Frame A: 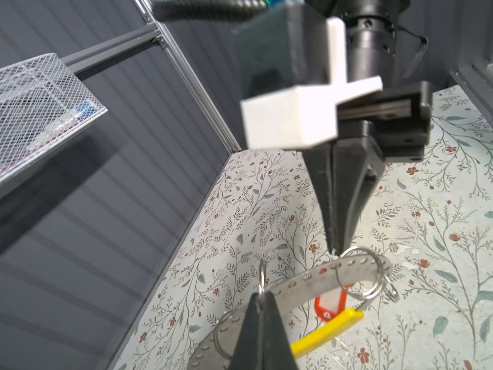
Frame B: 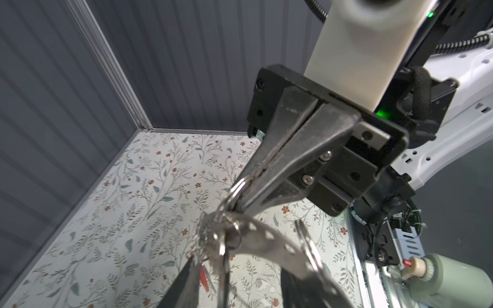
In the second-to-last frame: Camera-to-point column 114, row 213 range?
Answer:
0.533 m
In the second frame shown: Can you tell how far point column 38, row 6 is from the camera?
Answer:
0.434 m
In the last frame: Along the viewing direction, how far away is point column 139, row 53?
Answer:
0.591 m
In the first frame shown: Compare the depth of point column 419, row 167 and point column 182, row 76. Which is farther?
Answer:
point column 182, row 76
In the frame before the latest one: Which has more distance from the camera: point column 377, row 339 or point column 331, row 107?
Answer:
point column 377, row 339
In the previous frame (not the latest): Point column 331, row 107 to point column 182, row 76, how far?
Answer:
0.793 m
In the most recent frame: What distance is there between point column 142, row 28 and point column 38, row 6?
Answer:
0.222 m
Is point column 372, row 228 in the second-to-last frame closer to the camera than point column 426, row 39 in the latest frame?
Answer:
no
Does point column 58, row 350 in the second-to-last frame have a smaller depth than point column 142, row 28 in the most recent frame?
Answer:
yes
